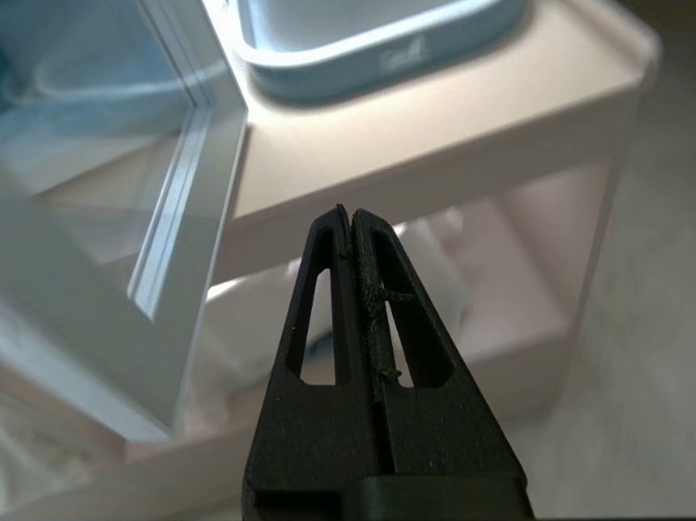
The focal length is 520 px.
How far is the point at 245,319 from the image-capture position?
2.720 feet

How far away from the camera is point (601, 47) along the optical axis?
1.810ft

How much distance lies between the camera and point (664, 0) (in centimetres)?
193.5

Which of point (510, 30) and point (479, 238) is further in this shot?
point (479, 238)

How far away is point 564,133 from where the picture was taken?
545mm

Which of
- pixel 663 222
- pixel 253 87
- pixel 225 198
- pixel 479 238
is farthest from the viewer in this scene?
pixel 663 222

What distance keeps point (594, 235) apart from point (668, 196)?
0.966 metres

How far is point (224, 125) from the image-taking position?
0.569m

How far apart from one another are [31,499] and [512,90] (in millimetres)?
1028

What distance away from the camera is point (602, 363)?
1277mm

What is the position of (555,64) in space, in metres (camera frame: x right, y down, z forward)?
(0.211, -0.201, 0.553)

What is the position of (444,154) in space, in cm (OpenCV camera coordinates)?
(9.3, -10.4, 52.4)

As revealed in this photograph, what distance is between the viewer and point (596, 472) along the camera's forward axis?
3.795ft

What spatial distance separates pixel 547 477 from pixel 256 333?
73.8cm

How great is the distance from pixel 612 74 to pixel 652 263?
103.2cm

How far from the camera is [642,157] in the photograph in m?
1.579

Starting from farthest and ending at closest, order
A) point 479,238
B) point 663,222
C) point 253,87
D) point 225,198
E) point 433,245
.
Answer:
1. point 663,222
2. point 479,238
3. point 433,245
4. point 253,87
5. point 225,198

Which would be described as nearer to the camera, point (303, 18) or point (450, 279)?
point (303, 18)

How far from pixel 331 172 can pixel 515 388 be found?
0.732 metres

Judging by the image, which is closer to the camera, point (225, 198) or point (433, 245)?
point (225, 198)

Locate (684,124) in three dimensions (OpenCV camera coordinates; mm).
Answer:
(993, -403, 1629)

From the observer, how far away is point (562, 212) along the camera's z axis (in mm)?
798

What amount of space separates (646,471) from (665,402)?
16.2cm
